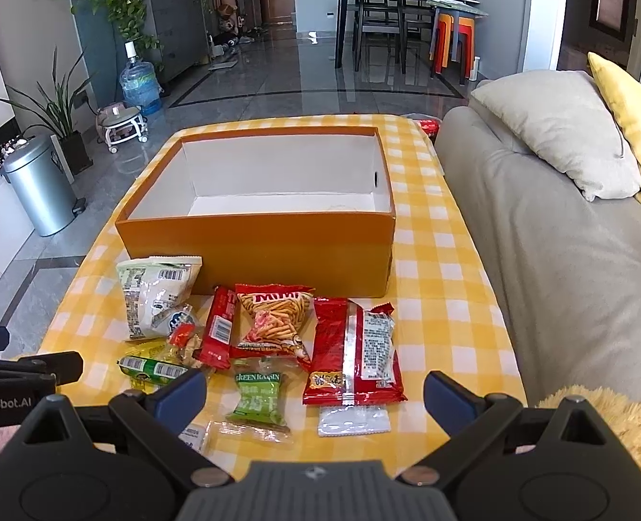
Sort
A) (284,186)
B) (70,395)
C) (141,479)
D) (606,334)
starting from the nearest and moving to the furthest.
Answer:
(141,479)
(70,395)
(606,334)
(284,186)

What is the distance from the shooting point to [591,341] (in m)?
0.36

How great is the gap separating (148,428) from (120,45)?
115.45 inches

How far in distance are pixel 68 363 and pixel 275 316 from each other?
18.9 cm

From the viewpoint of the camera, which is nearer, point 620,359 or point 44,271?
point 620,359

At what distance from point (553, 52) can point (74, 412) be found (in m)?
2.57

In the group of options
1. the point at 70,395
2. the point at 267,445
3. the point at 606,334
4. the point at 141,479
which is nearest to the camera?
the point at 141,479

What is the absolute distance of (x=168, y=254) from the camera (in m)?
0.36

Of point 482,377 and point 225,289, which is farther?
point 225,289

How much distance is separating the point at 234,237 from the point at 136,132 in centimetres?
187.0

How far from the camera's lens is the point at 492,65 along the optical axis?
218.1 cm

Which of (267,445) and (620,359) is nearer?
(267,445)

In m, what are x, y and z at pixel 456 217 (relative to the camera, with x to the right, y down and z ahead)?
(0.197, -0.064, 0.495)

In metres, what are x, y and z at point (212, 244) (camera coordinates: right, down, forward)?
(-0.107, -0.017, 0.347)

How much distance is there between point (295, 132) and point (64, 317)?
0.41 metres

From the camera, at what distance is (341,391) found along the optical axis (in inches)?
11.31

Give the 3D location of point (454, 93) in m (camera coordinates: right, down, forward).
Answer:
(0.946, -1.207, 2.235)

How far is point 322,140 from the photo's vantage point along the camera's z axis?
18.96 inches

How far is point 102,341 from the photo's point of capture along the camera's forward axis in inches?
13.94

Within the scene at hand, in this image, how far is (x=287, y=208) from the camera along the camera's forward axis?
51.5cm

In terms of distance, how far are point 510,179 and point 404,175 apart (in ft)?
0.79

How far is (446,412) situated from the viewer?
0.11 meters

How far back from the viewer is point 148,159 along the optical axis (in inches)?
63.40
